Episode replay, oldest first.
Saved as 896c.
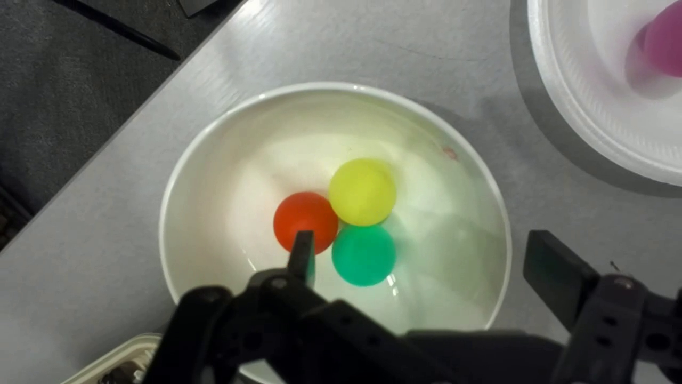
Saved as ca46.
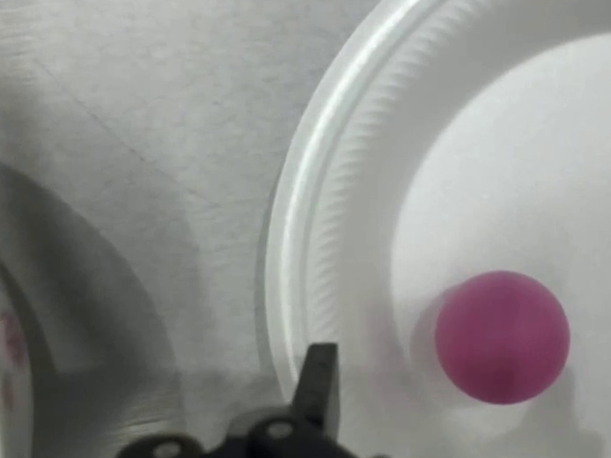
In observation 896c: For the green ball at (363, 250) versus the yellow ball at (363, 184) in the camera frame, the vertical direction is down.
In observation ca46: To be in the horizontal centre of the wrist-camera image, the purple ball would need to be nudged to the left.
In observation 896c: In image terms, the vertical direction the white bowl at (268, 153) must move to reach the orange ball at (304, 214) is down.
